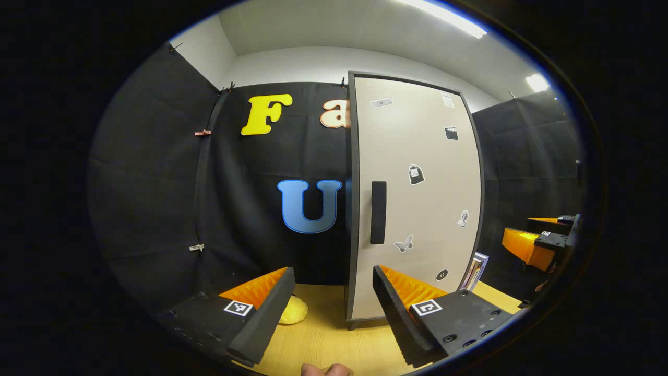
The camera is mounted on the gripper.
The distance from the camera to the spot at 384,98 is 37 cm.
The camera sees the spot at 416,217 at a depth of 36 cm.
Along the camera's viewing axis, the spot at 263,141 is 88 cm out.
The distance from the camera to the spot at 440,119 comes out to 35 cm.
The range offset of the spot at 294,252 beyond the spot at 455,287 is 51 cm.
